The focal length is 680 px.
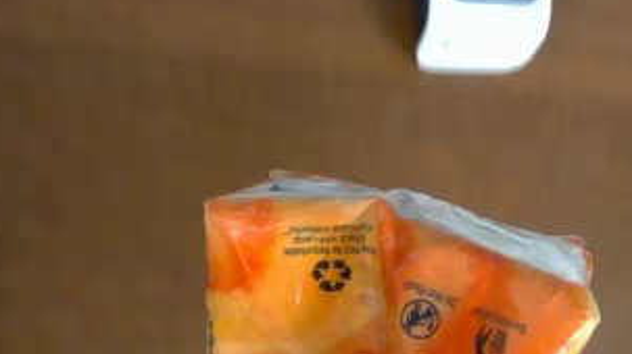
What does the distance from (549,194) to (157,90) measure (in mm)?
288

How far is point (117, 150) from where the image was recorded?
0.47 m

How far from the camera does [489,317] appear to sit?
87 mm

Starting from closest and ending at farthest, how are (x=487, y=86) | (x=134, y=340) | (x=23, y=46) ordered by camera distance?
(x=134, y=340)
(x=23, y=46)
(x=487, y=86)

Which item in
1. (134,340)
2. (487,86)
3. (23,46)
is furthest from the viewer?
(487,86)

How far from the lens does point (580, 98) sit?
52.2 centimetres

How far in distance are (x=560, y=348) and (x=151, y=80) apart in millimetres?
434

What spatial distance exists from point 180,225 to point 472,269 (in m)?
0.39

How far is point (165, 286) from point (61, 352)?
0.232ft

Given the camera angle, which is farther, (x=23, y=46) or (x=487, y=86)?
(x=487, y=86)

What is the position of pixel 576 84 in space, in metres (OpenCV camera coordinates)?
(0.208, -0.076, 0.524)

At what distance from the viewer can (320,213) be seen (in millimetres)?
108

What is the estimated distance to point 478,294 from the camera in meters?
0.09

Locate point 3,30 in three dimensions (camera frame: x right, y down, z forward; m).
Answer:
(-0.189, -0.089, 0.479)

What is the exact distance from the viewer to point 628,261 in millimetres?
498

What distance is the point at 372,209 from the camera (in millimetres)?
107

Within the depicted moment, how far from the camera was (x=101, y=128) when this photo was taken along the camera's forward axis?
47.3 centimetres

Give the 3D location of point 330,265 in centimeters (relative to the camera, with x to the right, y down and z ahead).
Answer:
(0.3, 1.4, 10.7)

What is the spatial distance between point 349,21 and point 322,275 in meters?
0.42

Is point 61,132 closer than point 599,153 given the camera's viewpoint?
Yes

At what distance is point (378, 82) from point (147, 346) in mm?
239

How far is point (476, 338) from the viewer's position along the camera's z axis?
86 mm

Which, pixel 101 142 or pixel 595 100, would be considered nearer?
pixel 101 142
